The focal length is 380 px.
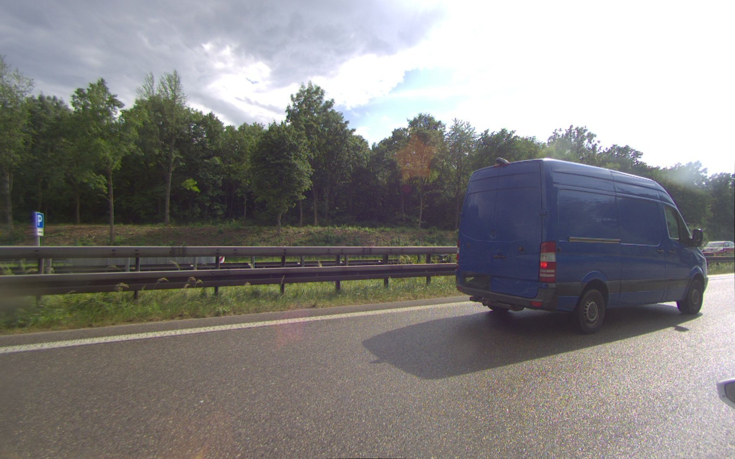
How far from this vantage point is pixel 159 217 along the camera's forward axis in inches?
2004

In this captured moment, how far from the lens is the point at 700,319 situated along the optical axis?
680 cm

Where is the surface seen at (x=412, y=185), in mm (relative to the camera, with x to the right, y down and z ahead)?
(7134, -7689, 63942)

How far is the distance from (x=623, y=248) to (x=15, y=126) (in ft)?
170

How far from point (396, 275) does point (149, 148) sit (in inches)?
1944

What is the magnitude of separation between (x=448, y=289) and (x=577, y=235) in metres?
2.08

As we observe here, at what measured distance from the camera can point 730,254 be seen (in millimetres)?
19730

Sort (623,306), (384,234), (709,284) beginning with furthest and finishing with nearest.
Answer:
(384,234) → (709,284) → (623,306)

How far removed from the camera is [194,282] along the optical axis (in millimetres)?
6828

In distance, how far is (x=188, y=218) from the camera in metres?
48.7

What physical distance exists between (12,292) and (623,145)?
8011 centimetres

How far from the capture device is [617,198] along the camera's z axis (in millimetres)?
6422

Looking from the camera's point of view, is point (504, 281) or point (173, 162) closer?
point (504, 281)

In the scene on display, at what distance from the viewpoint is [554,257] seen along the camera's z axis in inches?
214

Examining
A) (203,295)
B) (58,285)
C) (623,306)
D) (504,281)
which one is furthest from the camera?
(623,306)

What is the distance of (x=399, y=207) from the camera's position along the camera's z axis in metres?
64.8

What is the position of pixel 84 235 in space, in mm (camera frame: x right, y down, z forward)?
(-28446, 258, 37551)

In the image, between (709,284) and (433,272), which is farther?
(709,284)

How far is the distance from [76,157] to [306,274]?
45.1 m

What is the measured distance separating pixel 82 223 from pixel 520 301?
160 feet

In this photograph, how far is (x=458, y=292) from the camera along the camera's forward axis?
19.4 feet

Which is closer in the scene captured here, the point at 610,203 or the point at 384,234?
the point at 610,203

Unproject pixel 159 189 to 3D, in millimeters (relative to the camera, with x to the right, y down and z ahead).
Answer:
(-26648, -5142, 47691)
